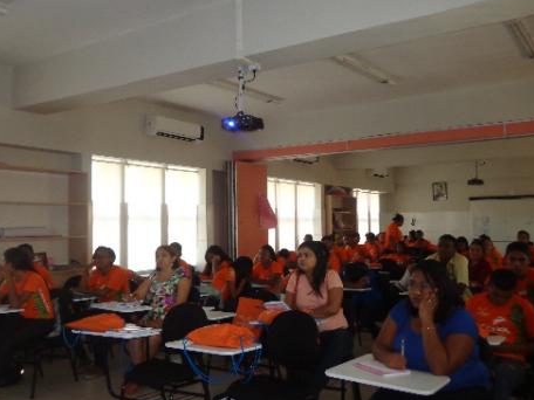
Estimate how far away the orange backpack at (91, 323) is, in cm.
349.2
